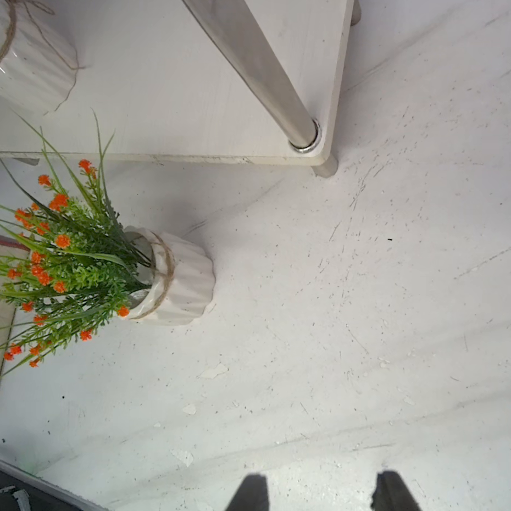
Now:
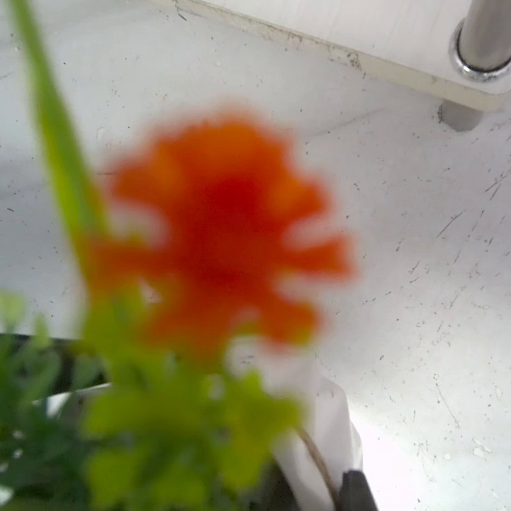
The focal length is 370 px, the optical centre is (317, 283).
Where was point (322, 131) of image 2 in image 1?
[253, 201]
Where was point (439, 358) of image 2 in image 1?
[347, 313]
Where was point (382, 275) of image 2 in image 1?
[303, 273]
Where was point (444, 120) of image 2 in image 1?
[318, 174]
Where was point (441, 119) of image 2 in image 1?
[316, 174]
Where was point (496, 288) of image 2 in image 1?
[369, 260]
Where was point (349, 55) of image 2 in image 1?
[243, 159]
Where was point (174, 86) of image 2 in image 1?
[166, 202]
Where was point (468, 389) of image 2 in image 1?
[368, 327]
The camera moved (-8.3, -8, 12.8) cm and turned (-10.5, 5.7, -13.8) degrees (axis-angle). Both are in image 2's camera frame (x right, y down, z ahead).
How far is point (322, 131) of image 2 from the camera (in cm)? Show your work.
In image 1: (253, 201)
Lens distortion: small, but non-square pixels can throw off triangulation
Depth ≈ 25.0 cm
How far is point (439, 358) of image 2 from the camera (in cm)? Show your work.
In image 1: (347, 313)
Lens distortion: small
Corrected for the turn = (347, 313) rotated by (10.5, -5.7, 13.8) degrees = (311, 247)
Parallax in x = 311 − 439 = -128 px
Pixels from centre = 311 − 317 = -6 px
Depth = (focal length × move right − pixels from centre × move ahead) / parallax = (370 × (-8.3) − (-6) × 12.8) / (-128) = (-3071 − (-76.8)) / (-128) = -2994.2 / (-128) = 23.4 cm
